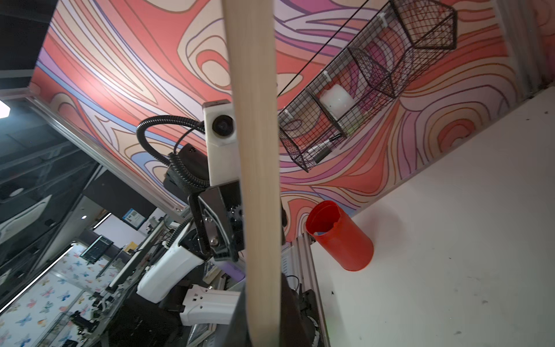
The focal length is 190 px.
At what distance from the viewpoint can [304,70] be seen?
0.49 metres

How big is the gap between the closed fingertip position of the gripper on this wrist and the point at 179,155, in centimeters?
22.8

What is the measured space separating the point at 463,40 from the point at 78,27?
3.049ft

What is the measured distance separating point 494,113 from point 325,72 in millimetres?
483

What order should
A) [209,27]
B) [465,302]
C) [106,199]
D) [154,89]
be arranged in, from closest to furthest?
[465,302], [209,27], [154,89], [106,199]

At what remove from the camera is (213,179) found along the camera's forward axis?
215 millimetres

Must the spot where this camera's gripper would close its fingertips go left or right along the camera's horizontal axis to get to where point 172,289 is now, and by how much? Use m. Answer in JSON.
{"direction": "left", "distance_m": 0.203}

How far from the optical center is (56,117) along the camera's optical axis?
1.816ft

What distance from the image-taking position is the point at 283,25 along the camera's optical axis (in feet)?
1.50

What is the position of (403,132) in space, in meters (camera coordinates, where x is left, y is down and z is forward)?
(-0.395, -0.112, 0.568)

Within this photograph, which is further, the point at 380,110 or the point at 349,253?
the point at 380,110

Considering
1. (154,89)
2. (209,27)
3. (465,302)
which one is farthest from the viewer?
(154,89)

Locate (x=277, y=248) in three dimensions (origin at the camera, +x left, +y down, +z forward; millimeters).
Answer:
(-3, 23, 64)

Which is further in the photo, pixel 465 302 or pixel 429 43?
pixel 429 43

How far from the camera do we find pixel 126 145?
0.60 meters

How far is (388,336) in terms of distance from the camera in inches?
14.77

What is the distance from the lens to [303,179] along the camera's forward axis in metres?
0.65

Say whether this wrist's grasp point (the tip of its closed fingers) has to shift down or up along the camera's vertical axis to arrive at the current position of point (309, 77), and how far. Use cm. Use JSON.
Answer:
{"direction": "up", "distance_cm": 28.0}

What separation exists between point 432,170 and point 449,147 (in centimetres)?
10.9

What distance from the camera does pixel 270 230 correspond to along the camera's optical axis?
6.2cm

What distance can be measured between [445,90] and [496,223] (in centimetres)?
33.2

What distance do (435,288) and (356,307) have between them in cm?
16.3

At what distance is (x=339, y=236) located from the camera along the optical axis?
0.46 m

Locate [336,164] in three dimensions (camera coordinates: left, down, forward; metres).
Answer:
(-0.217, -0.025, 0.622)

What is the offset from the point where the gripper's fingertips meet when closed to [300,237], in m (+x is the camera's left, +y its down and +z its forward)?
(-0.120, 0.180, 0.648)

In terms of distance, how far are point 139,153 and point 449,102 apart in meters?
0.91

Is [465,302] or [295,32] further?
[295,32]
